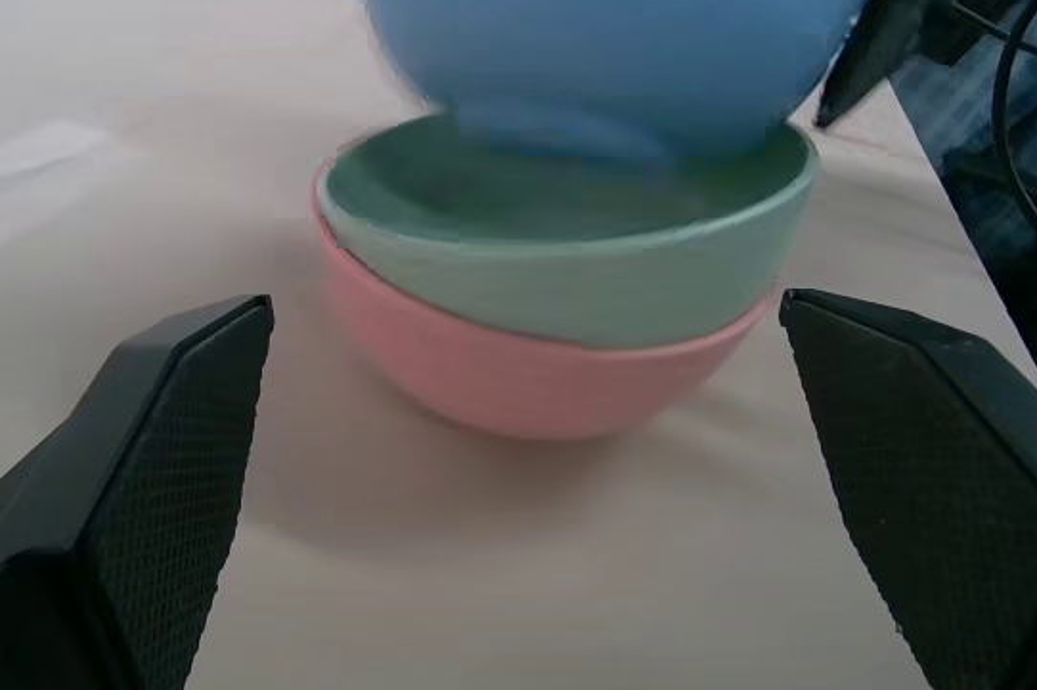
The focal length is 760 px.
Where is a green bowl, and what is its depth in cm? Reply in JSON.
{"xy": [567, 249], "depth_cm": 14.5}
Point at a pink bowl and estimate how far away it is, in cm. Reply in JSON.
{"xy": [507, 383], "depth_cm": 16.4}
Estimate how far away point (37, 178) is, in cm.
32.1
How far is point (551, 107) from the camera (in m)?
0.20
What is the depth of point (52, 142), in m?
0.35
